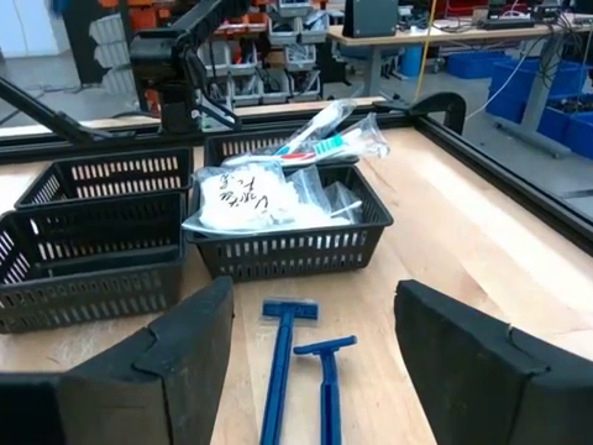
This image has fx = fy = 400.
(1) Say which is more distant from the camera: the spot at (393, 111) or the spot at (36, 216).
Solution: Comparing the spot at (36, 216) and the spot at (393, 111), the more distant object is the spot at (393, 111).
